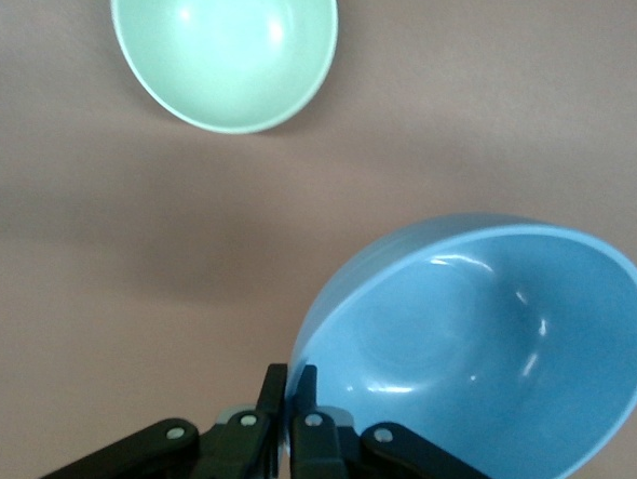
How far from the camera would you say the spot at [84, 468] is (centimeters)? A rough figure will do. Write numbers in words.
Nine centimetres

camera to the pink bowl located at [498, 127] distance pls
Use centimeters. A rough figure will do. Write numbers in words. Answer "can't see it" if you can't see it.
can't see it

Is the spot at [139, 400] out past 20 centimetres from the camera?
Yep

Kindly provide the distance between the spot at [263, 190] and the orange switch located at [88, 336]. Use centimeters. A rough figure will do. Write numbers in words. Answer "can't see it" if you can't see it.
can't see it

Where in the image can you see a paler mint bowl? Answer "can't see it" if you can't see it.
[226, 45]

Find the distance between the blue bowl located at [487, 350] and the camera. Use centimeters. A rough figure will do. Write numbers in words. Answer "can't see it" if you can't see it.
Twenty centimetres

